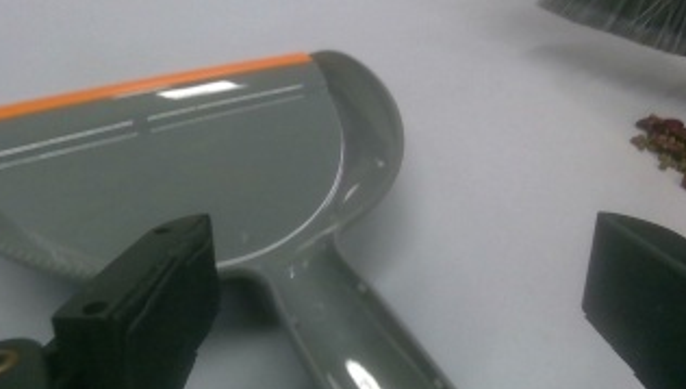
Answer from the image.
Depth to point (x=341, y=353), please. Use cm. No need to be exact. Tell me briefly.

About 13 cm from the camera.

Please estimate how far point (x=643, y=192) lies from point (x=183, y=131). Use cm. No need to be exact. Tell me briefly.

It comes to 24 cm.

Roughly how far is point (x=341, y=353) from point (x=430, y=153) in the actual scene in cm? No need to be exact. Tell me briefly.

The distance is about 14 cm.

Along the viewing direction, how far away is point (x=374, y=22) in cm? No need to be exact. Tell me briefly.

Roughly 33 cm from the viewpoint.

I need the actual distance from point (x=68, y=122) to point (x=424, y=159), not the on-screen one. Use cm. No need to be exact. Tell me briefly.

I'd say 17 cm.

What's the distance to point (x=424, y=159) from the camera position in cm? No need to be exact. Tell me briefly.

24 cm or so.

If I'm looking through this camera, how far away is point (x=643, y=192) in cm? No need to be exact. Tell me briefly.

Around 24 cm.

